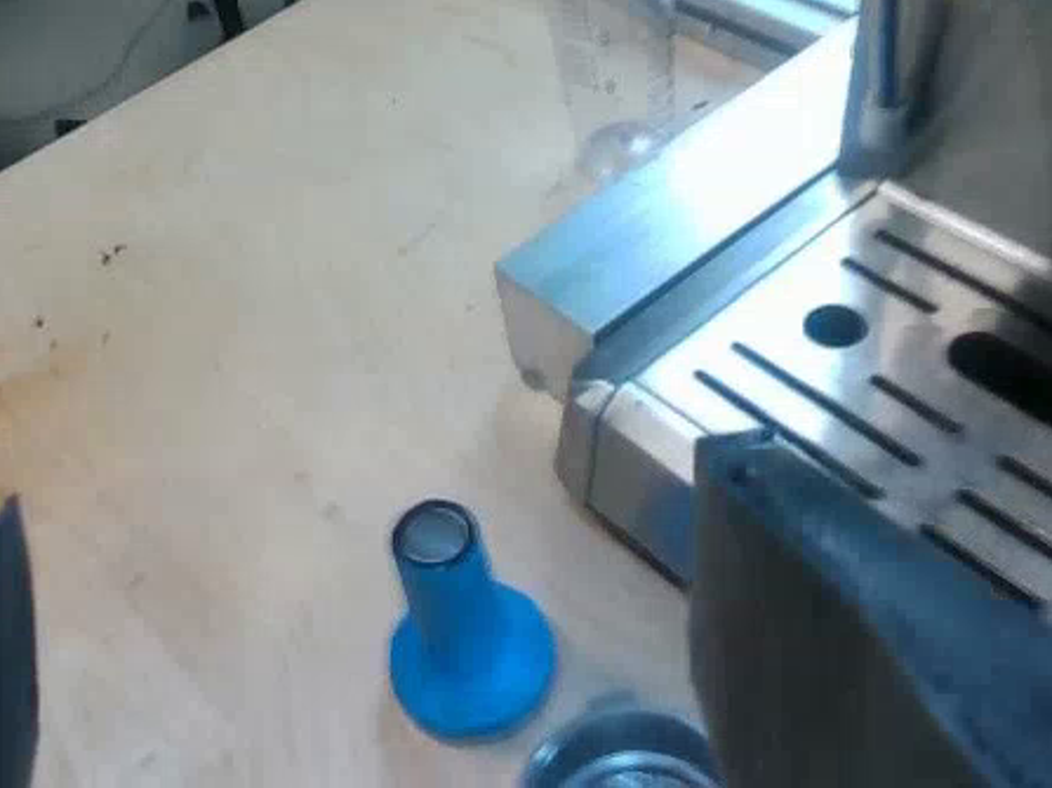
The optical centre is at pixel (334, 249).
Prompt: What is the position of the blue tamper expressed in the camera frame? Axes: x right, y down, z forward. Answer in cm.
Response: (3.9, 11.3, 41.1)

